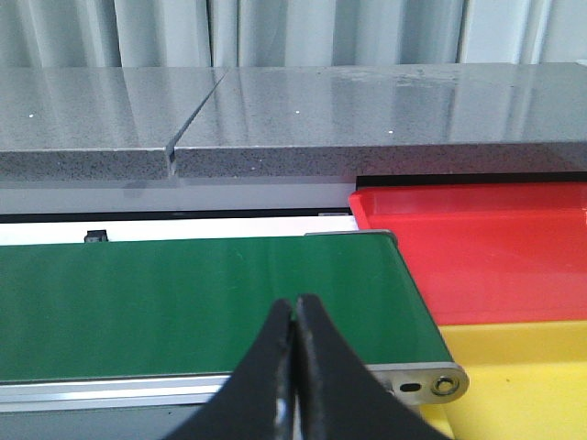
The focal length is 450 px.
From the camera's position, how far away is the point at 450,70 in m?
0.994

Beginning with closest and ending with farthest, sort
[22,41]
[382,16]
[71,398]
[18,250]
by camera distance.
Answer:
1. [71,398]
2. [18,250]
3. [382,16]
4. [22,41]

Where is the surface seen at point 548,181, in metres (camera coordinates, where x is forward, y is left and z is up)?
(0.559, -0.315, 0.035)

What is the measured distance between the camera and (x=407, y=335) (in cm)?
27.6

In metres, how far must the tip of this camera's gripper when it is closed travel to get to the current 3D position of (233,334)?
0.173

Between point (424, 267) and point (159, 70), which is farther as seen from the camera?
point (159, 70)

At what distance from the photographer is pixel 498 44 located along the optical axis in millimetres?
1041

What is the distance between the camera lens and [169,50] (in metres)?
1.087

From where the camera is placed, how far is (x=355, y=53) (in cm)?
106.7

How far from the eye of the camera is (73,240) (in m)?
0.524

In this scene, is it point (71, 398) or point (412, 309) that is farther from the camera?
point (412, 309)

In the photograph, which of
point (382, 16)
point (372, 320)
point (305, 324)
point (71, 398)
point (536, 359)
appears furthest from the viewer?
point (382, 16)

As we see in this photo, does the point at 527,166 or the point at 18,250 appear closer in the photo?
the point at 18,250

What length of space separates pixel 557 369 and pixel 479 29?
2.945 ft

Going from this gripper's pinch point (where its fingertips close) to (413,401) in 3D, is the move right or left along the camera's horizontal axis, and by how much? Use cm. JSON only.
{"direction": "right", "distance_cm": 6.6}

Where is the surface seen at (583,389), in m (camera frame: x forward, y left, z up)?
(0.319, -0.206, -0.126)

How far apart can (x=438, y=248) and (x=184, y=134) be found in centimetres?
33.3

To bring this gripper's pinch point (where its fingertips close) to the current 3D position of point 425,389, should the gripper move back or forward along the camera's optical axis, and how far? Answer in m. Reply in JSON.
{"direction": "forward", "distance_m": 0.139}

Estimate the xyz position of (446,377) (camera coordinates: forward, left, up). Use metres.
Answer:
(0.253, -0.086, -0.093)

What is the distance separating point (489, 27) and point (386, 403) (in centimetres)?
113.8

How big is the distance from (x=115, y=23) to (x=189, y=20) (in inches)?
7.55

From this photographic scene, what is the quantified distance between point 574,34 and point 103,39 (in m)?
1.086

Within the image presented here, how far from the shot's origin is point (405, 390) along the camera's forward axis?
25.4 centimetres

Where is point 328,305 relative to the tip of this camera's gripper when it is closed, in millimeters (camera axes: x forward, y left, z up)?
(186, -22, -33)

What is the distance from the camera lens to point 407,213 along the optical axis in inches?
21.96

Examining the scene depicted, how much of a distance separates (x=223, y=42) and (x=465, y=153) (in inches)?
28.79

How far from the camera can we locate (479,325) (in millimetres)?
337
